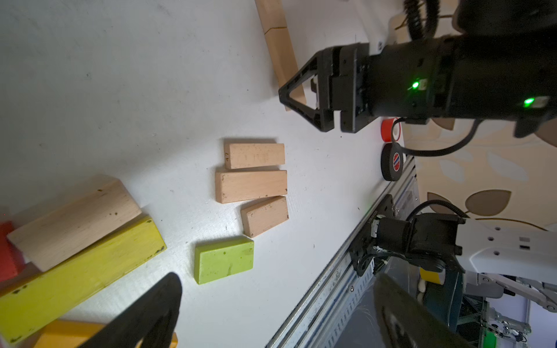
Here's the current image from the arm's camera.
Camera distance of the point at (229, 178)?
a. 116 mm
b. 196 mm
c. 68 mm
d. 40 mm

b. 196 mm

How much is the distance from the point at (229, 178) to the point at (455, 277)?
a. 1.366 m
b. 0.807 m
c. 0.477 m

b. 0.807 m

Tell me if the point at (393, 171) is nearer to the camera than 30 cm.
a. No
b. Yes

a. No

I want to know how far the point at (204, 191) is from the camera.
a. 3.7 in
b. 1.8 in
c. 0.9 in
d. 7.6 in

d. 7.6 in

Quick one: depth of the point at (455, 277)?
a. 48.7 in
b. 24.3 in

b. 24.3 in

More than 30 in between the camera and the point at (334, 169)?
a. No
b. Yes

a. No

